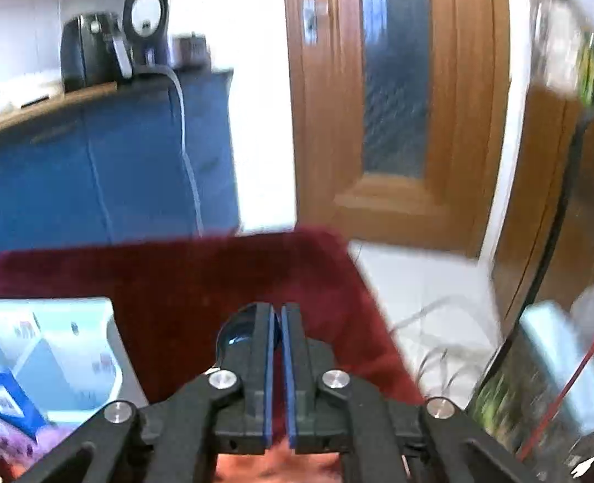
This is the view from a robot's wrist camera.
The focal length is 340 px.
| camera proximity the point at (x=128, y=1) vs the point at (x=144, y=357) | point at (x=144, y=357) |
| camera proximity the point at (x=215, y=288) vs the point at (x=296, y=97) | point at (x=215, y=288) |
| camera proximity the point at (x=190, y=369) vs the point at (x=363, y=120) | point at (x=190, y=369) |
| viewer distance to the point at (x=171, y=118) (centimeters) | 105.1 |
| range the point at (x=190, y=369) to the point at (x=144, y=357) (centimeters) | 4.8 |
